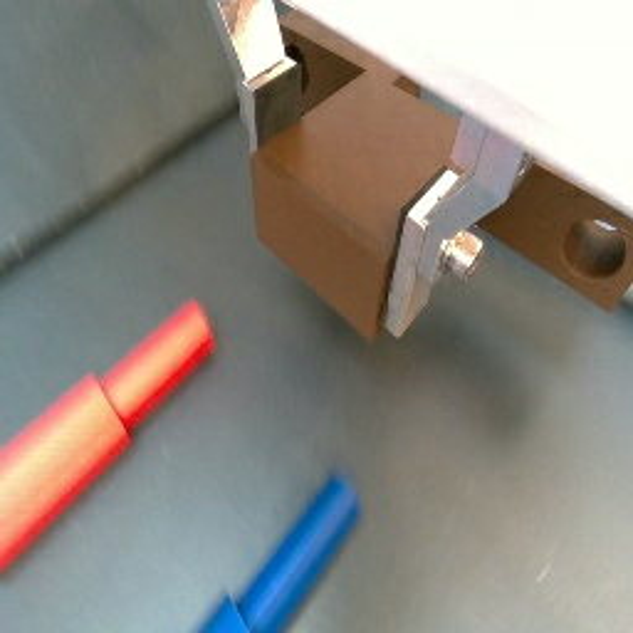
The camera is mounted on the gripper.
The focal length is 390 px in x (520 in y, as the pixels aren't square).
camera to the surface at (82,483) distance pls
5.7 inches.
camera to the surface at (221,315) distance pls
7.6 inches.
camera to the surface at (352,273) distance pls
5.3 inches.
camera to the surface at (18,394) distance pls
6.8 inches.
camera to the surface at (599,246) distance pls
6.4 inches.
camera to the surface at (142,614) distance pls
5.1 inches.
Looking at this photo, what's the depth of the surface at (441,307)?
7.6 inches.
